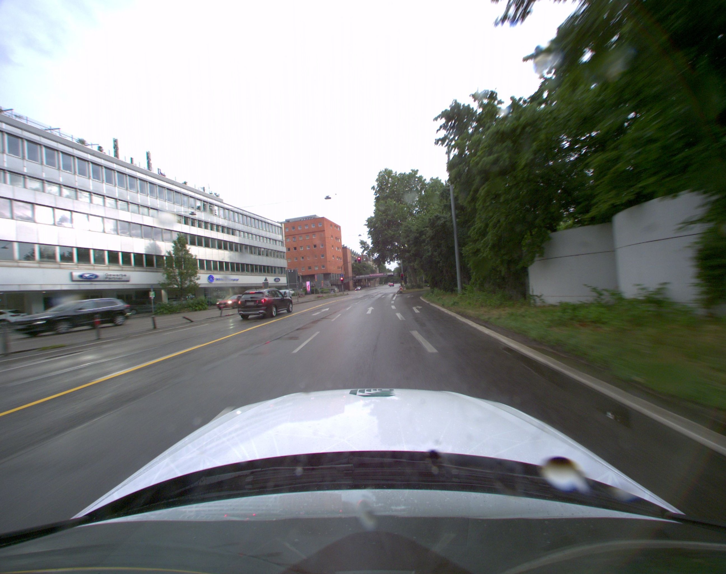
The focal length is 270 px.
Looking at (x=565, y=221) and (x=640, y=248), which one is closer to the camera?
(x=640, y=248)

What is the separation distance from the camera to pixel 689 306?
6.17 meters

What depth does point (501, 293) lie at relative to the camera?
1432 centimetres

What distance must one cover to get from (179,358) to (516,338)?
830 centimetres

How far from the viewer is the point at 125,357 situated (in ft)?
22.2

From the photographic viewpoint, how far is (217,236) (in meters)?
43.3

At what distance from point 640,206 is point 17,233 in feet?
130

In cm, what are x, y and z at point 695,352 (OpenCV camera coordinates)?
(482, 98, 400)

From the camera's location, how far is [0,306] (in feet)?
91.3

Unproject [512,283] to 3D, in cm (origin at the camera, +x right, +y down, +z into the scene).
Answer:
(910, -13, 1708)

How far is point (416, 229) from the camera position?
96.9 feet

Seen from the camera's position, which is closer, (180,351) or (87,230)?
(180,351)

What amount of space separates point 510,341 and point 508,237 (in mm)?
6733

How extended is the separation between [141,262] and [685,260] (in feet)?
163

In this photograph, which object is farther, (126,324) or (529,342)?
(126,324)

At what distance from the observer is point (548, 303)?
1120 centimetres

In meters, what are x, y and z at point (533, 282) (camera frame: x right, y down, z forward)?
(7.42, -0.12, 12.17)

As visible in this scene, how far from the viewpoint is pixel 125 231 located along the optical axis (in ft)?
108

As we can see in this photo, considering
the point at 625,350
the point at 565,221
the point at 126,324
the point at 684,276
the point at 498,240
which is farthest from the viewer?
the point at 126,324

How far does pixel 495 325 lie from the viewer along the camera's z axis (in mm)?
8817

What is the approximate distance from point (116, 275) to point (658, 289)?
41229mm

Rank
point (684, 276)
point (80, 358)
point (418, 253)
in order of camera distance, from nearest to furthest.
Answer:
point (684, 276), point (80, 358), point (418, 253)

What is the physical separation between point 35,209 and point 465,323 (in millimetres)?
36632
